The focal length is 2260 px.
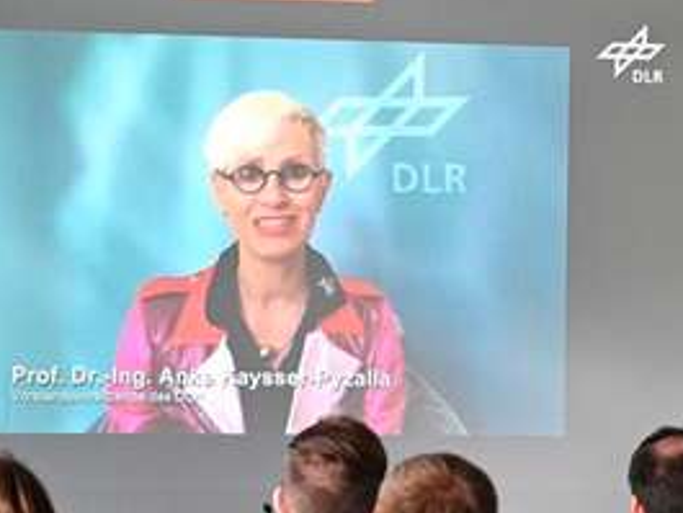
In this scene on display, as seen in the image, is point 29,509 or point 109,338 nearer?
point 29,509

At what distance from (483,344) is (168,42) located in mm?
1608

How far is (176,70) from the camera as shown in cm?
832

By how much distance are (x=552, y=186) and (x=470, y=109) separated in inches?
16.7

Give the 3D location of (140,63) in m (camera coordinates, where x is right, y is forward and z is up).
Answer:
(-0.73, 8.31, 0.70)

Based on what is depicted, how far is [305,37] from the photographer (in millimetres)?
8386

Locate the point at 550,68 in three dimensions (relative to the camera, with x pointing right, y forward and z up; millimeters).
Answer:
(784, 8484, 707)

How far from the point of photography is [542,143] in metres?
8.47

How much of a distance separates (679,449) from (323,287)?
3.99 meters

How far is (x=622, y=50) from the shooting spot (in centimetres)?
855

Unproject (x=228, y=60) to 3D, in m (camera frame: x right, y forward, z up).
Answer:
(-0.41, 8.34, 0.72)

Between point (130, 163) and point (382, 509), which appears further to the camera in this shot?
point (130, 163)

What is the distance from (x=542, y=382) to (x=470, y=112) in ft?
3.45

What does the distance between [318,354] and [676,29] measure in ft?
6.09

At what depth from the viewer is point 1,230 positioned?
8.24 metres

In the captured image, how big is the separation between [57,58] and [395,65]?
4.06 ft

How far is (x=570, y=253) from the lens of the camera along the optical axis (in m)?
8.53

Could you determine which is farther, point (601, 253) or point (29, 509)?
point (601, 253)

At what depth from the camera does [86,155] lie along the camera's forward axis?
8288 millimetres

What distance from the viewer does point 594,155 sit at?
8523mm

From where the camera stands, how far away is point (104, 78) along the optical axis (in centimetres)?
830
